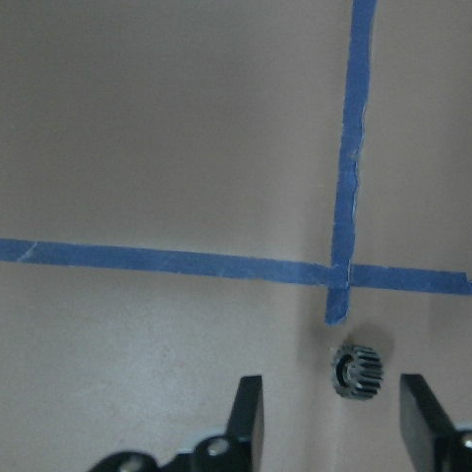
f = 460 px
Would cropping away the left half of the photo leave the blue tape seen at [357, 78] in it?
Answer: yes
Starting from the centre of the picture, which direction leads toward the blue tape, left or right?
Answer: right
